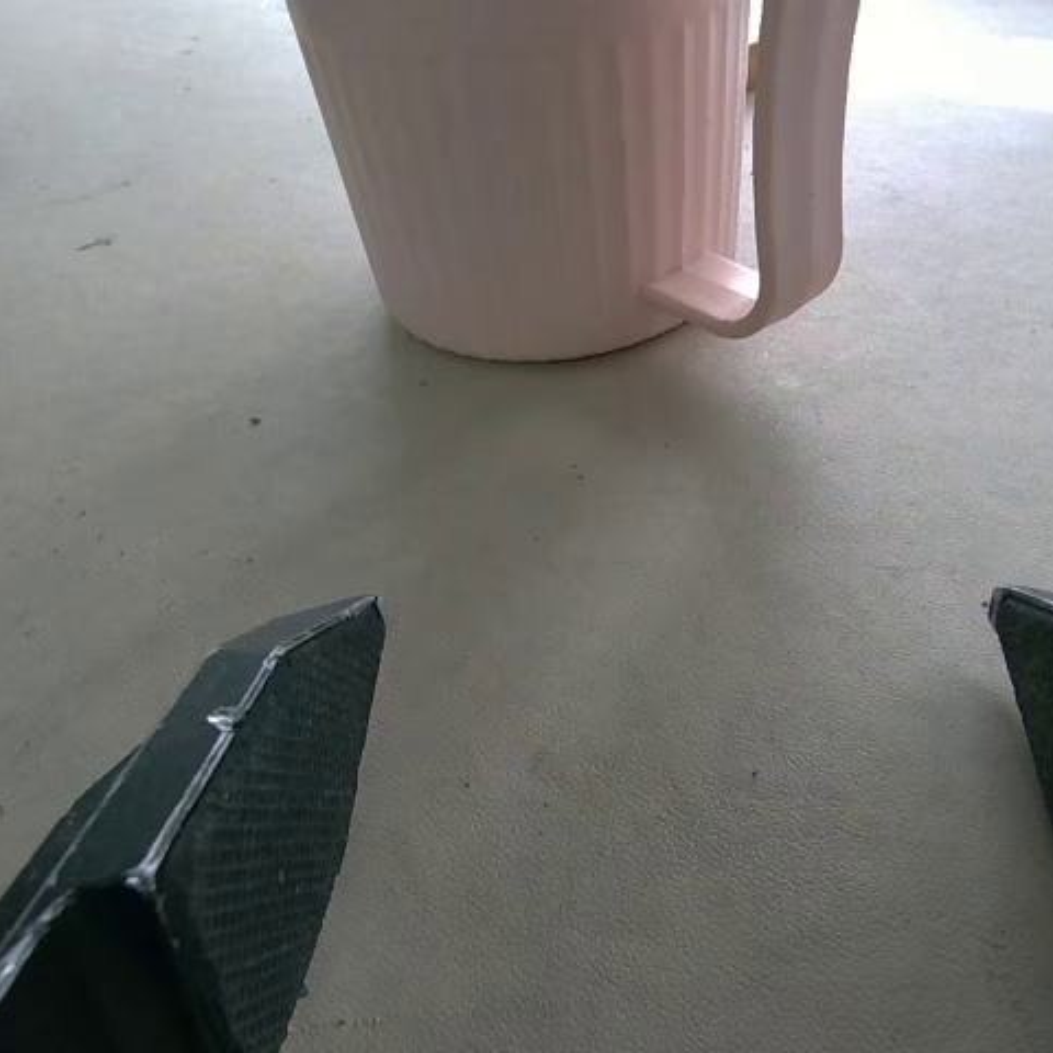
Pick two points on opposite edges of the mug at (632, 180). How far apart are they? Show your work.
True size ~ 8.1 cm
Edges: (343, 180), (841, 180)
Size in pixels = 841 - 343 = 498 px
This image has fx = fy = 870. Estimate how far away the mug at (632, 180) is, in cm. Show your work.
Depth = focal length * true size / size in pixels = 870 * 8.1 / 498 = 14.2 cm
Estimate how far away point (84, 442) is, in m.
0.16
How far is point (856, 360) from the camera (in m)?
0.15
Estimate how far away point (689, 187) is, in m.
0.14
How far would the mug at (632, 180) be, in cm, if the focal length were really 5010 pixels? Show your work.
Depth = focal length * true size / size in pixels = 5010 * 8.1 / 498 = 81.5 cm
